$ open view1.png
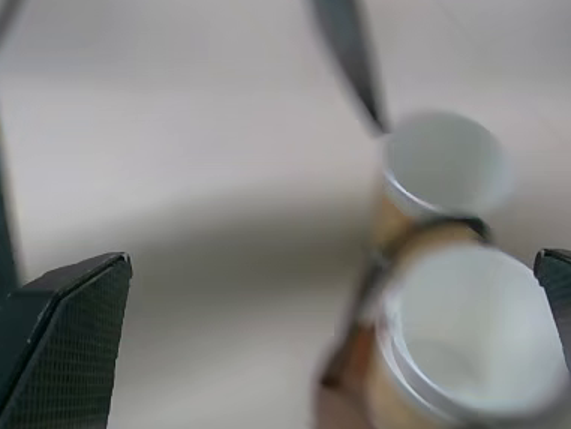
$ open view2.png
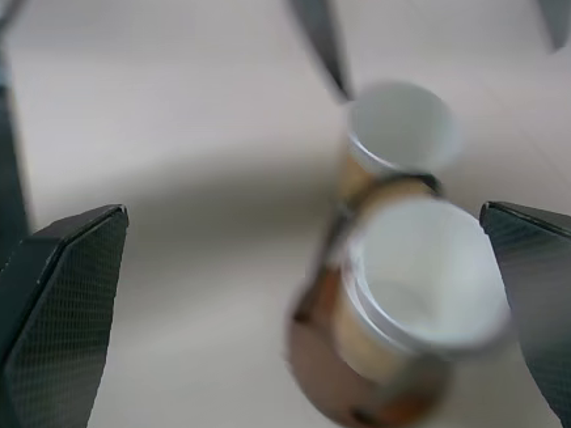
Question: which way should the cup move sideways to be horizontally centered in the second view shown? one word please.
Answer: left

